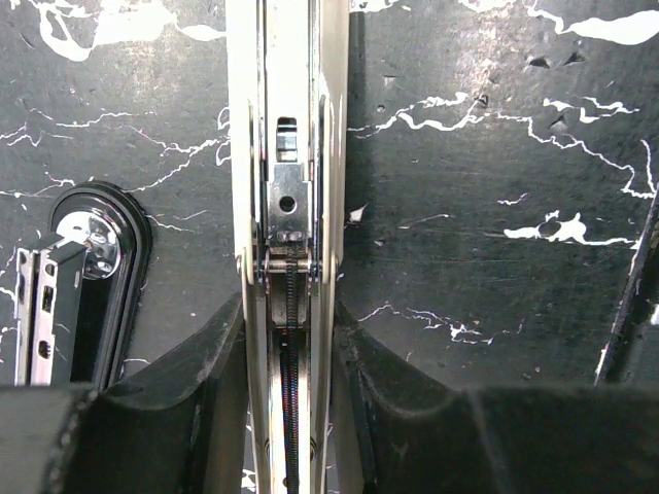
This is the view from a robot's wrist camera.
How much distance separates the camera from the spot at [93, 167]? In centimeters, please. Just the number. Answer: 16.8
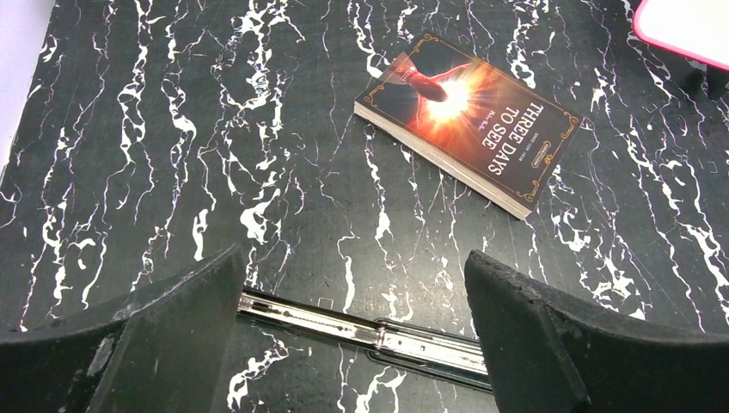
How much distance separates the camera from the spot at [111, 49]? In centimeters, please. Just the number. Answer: 43.2
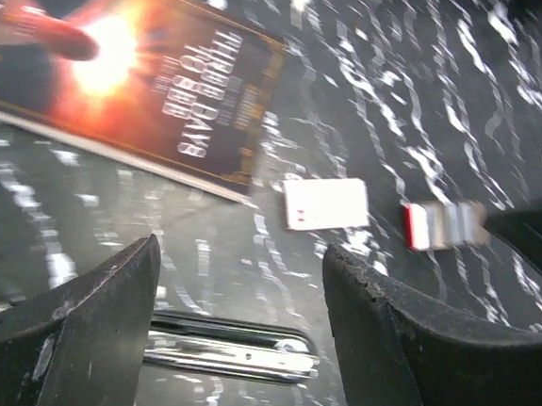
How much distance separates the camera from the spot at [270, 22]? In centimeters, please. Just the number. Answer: 34.8
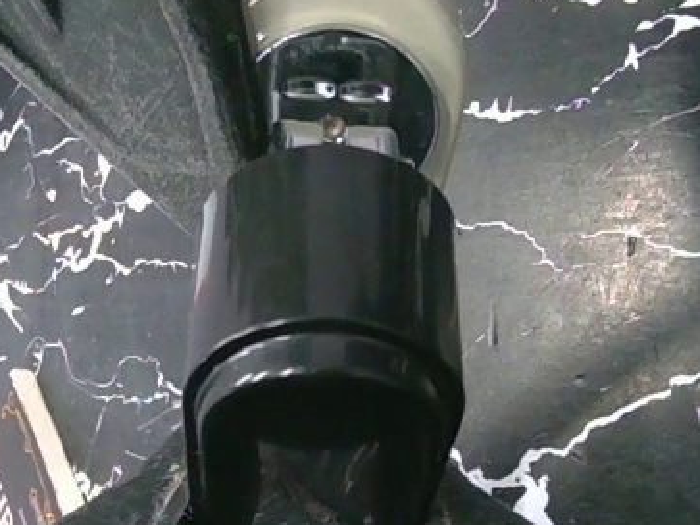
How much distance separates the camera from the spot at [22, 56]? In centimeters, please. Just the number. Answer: 11.1
